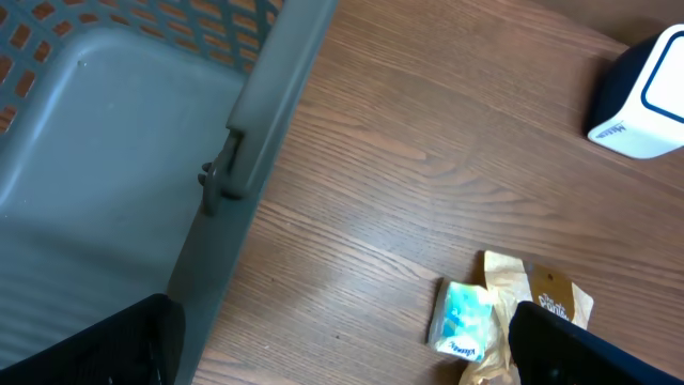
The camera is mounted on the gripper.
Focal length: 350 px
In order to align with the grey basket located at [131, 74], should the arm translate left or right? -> left
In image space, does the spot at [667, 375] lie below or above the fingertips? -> below
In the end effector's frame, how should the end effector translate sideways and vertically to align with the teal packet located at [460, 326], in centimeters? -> 11.8 right, 20.3 down
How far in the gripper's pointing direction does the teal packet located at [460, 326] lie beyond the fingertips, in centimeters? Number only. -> 18.5
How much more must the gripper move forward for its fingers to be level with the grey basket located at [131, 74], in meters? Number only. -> 0.295
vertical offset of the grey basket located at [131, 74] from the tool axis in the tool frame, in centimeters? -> 2.7 up
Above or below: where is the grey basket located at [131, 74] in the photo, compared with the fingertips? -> above
